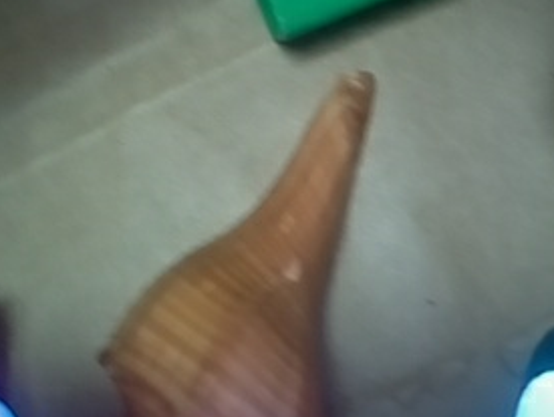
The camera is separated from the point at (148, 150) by eleven centimetres.
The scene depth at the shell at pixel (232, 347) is nine centimetres.
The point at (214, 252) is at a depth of ten centimetres.
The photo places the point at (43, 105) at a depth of eleven centimetres.
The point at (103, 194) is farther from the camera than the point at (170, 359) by three centimetres.
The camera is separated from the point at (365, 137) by eleven centimetres.
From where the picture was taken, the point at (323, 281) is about ten centimetres away.
